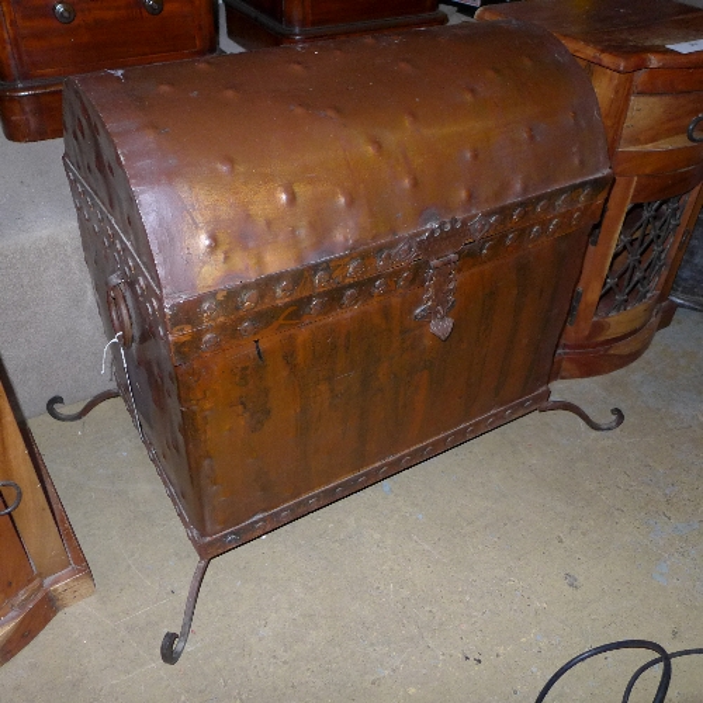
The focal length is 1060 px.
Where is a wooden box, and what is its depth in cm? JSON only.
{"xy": [331, 255], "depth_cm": 146.0}
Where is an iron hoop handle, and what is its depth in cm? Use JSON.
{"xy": [120, 314], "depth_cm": 154.8}
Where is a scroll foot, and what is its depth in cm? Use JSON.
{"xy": [180, 639], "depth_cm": 170.0}
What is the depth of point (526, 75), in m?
1.627
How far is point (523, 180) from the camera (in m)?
1.602
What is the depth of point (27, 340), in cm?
197.2
